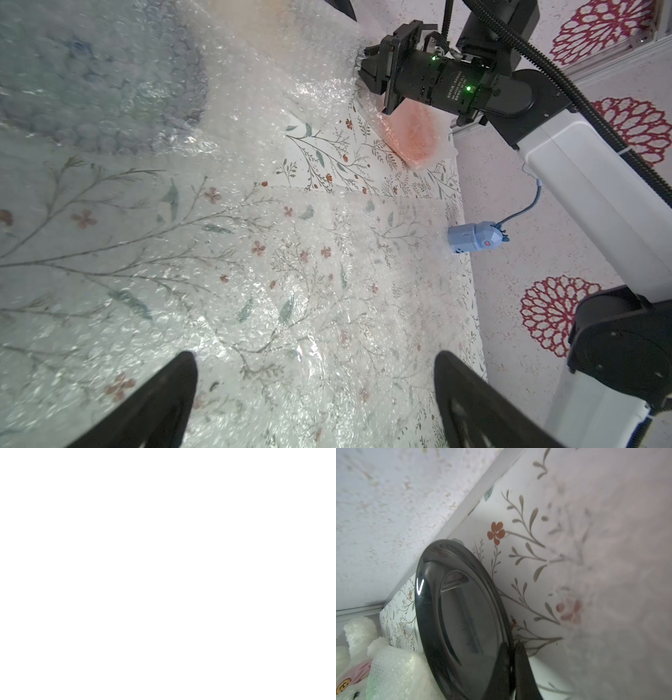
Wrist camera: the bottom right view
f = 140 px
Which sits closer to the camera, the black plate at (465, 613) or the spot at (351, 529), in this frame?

The black plate at (465, 613)

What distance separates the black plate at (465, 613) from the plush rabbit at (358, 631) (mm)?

Roughly 516 mm

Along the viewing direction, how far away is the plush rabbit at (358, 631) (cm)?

Roughly 45.2 cm

